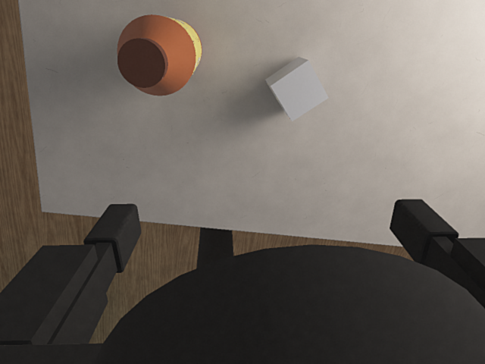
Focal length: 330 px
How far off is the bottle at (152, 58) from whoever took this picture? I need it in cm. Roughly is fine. The depth is 21 centimetres.
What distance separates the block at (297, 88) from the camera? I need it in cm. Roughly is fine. Estimated at 35 centimetres.
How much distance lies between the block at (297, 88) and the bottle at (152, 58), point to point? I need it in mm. It comes to 186 millimetres.
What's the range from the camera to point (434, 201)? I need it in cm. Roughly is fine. Approximately 48 centimetres.
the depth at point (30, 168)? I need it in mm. I'd estimate 1258 millimetres.
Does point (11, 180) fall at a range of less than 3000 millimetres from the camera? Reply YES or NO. YES
